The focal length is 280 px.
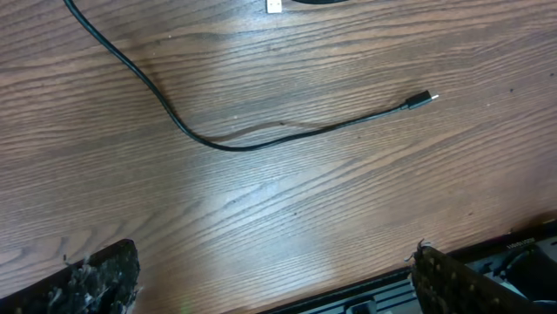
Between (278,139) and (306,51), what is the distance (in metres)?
0.089

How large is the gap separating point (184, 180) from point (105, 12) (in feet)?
0.521

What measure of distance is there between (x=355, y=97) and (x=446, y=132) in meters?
0.127

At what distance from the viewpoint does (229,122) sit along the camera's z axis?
273mm

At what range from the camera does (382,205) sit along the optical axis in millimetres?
357

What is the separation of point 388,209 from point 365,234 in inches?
1.77

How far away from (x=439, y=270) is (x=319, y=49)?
221 millimetres

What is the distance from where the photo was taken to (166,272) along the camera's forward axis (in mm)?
338

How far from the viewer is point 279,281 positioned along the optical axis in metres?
0.381

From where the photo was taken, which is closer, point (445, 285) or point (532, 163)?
point (445, 285)

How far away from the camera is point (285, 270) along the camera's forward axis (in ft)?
1.231

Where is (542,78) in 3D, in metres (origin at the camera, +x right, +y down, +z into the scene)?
(0.300, -0.090, 0.320)

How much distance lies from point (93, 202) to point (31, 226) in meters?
0.065

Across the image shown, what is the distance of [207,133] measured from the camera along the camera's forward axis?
0.897 ft

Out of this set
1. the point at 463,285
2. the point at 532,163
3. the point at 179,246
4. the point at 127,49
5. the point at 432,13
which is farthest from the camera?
the point at 532,163

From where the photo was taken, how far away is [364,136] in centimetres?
30.8

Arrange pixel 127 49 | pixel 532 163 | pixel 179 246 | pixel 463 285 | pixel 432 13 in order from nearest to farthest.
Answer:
pixel 463 285
pixel 127 49
pixel 432 13
pixel 179 246
pixel 532 163

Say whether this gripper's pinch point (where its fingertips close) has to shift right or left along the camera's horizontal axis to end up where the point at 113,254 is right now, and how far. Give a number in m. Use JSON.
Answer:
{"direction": "left", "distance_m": 0.047}

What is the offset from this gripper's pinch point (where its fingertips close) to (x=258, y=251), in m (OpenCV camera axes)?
(-0.026, 0.083, 0.256)

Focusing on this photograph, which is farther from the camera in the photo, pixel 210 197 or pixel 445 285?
pixel 210 197

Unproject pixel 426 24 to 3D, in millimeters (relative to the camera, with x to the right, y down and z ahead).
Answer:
(141, -127, 268)

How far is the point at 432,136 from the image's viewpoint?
32.6 cm

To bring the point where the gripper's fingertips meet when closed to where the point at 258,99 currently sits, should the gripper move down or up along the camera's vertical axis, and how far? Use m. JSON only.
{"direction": "up", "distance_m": 0.088}

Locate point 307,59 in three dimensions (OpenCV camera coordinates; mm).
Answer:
(26, -90, 261)

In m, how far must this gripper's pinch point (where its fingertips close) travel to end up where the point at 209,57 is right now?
0.201

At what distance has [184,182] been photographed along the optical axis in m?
0.291

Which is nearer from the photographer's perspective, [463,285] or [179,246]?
[463,285]
